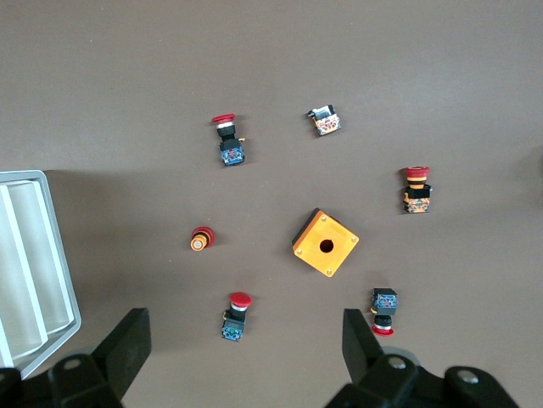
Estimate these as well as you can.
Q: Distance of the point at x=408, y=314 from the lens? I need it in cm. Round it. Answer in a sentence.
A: From the lens, the point at x=408, y=314 is about 60 centimeters away.
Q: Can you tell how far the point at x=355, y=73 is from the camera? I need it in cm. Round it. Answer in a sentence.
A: The point at x=355, y=73 sits 52 centimeters from the camera.
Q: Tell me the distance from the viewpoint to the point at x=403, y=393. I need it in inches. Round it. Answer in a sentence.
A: From the viewpoint of this photo, the point at x=403, y=393 is 4 inches away.
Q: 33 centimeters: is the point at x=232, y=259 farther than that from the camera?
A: yes
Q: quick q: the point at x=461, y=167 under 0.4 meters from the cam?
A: no
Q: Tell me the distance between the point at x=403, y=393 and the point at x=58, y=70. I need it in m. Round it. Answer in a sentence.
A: The estimated distance from the point at x=58, y=70 to the point at x=403, y=393 is 0.63 meters.
